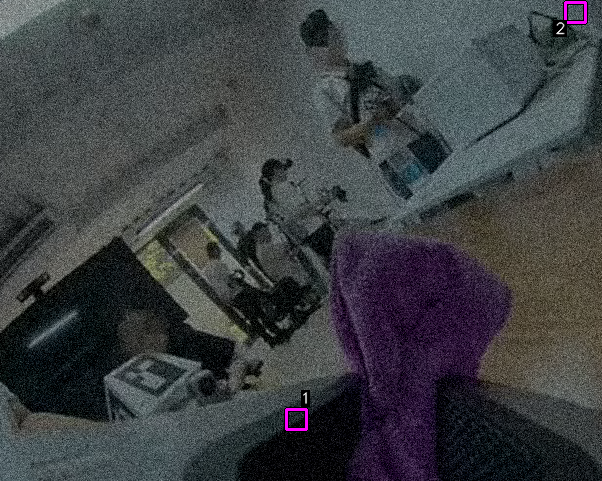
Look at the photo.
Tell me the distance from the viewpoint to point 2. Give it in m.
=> 0.769
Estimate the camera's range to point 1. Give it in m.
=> 0.057
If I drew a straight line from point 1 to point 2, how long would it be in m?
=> 1.814
